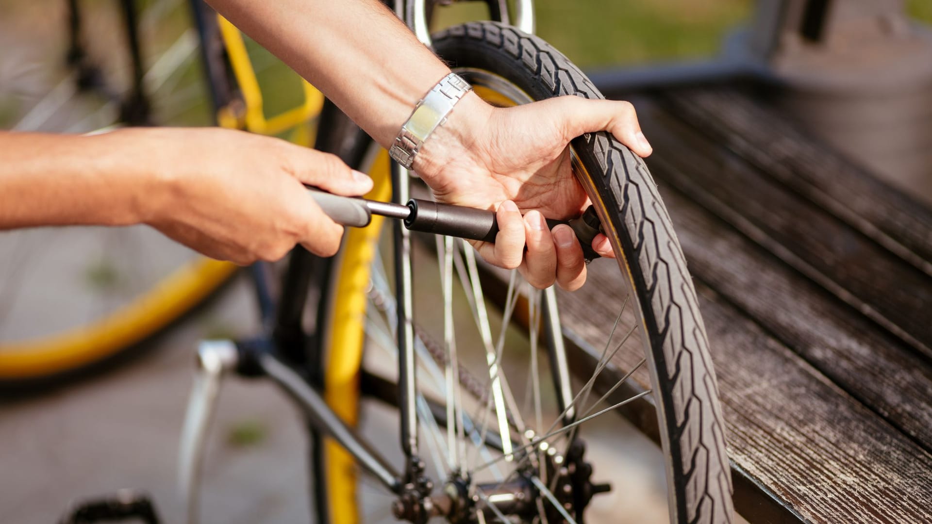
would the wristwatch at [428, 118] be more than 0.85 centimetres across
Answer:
Yes
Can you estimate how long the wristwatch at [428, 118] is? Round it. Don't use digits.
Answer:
Seven centimetres
